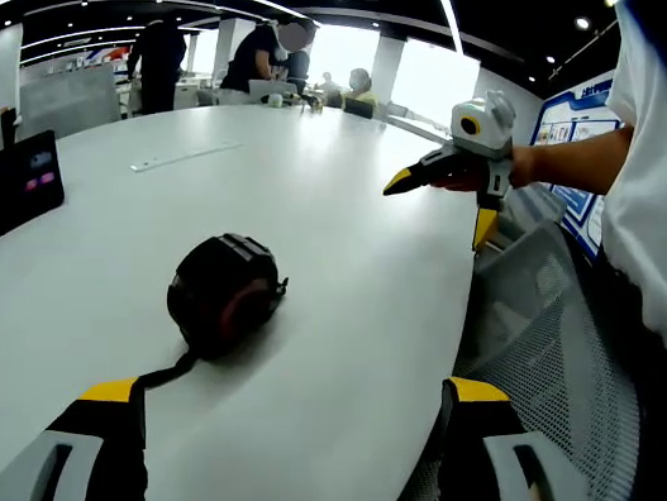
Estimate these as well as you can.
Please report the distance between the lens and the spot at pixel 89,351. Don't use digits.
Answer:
fourteen centimetres
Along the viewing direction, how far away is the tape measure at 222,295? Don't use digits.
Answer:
fifteen centimetres
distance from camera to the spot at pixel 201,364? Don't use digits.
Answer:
eighteen centimetres
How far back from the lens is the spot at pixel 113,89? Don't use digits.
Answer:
seventy-one centimetres
